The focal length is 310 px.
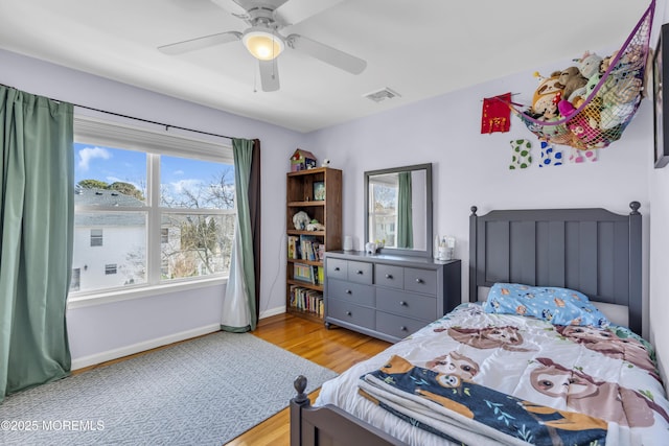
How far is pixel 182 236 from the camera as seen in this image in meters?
3.28

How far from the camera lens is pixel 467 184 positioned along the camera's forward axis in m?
2.84

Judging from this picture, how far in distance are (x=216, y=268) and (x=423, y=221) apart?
92.0 inches

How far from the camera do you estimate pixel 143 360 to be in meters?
2.71

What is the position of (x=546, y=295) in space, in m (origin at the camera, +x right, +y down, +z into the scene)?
(1.47, 0.50, 2.17)

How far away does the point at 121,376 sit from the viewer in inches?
95.9

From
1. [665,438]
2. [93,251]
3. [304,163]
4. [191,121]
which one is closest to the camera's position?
[665,438]

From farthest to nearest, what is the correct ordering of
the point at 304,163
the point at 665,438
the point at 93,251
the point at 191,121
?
the point at 304,163 > the point at 191,121 > the point at 93,251 > the point at 665,438

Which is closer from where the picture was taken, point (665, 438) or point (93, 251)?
point (665, 438)

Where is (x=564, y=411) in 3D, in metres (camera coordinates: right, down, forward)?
(0.77, 0.63, 1.05)

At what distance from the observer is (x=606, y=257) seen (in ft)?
7.03

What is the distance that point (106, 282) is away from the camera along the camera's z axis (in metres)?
2.79

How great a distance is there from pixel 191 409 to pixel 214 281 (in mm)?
1574

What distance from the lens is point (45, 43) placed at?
2.15 meters

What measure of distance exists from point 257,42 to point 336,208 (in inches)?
90.9

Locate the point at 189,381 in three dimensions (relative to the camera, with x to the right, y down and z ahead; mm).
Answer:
(-1098, 1205, 2367)

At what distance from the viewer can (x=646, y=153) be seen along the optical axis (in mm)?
2039

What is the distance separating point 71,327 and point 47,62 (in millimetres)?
2090

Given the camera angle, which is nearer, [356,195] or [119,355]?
[119,355]

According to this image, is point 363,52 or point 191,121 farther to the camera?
point 191,121

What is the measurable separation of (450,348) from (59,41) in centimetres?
314

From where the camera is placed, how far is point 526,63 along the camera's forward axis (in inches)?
94.1

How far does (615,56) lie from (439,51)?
104 centimetres
